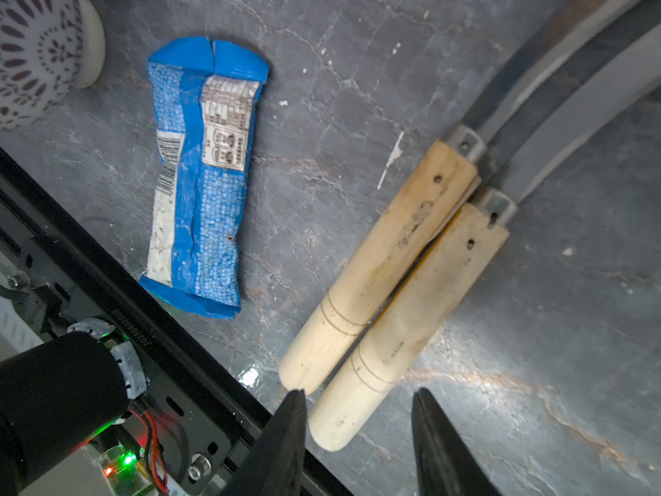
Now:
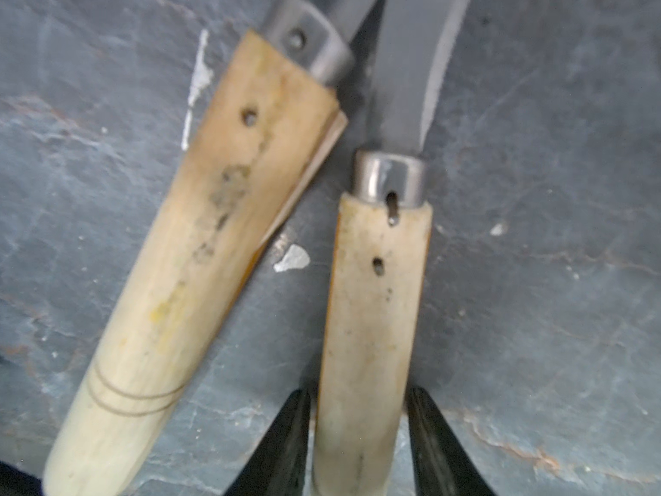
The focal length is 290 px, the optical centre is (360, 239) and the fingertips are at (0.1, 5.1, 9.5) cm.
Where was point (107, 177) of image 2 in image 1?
[334, 200]
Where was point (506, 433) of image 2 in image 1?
[573, 415]
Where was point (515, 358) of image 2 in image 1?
[581, 349]
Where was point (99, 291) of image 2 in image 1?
[311, 263]
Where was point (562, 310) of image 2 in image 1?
[620, 316]
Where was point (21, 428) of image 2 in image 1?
[240, 343]
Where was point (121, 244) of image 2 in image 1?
[331, 237]
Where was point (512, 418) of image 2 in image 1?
[579, 402]
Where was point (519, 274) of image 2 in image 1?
[584, 284]
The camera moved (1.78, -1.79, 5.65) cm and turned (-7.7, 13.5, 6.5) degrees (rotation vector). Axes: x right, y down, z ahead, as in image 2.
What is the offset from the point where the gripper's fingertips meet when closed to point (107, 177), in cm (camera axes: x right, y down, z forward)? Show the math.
In image 1: (334, 200)
Lens distortion: small
Without the rotation = (334, 200) rotated by (7.7, -13.5, -6.5) degrees = (253, 164)
Parallax in x = 253 - 107 = 146 px
Pixels from centre = 253 - 360 = -107 px
Depth = (focal length · move right - pixels from centre · move ahead) / parallax = (290 · 1.78 - (-107) · 5.65) / 146 = (516.2 - (-604.55)) / 146 = 1120.75 / 146 = 7.7 cm
Right of the camera = (x - centre x) · depth / focal length = (107 - 360) · 7.7 / 290 = -6.7 cm
Down from the camera = (y - centre y) · depth / focal length = (177 - 239) · 7.7 / 290 = -1.6 cm
Offset = (right, down, depth) - fingertips = (-6.7, -1.6, 7.7) - (0.1, 5.1, 9.5) = (-6.8, -6.7, -1.8) cm
Between the fingers? no
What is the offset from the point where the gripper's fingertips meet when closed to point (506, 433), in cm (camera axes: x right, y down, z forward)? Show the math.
In image 1: (573, 415)
Lens distortion: small
Without the rotation = (573, 415) rotated by (7.7, -13.5, -6.5) degrees = (486, 331)
Parallax in y = 331 - 433 = -102 px
Pixels from centre = 331 - 239 = 92 px
Depth = (focal length · move down - pixels from centre · move ahead) / parallax = (290 · (-1.79) - 92 · 5.65) / (-102) = (-519.1 - 519.8) / (-102) = -1038.9 / (-102) = 10.2 cm
Right of the camera ≈ 5.2 cm
Down from the camera ≈ 6.4 cm
Offset = (right, down, depth) - fingertips = (5.2, 6.4, 10.2) - (0.1, 5.1, 9.5) = (5.1, 1.3, 0.7) cm
Between the fingers? no
